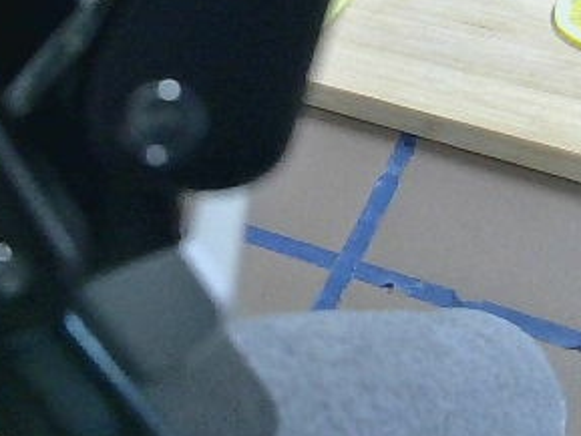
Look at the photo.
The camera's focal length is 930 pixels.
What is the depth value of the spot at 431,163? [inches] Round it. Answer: 17 in
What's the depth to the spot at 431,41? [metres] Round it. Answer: 0.48 m
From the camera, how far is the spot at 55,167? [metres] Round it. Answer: 0.09 m
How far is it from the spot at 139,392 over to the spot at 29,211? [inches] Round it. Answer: 1 in
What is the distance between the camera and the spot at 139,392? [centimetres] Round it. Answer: 10 cm
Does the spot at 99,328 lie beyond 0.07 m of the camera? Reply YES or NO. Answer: YES
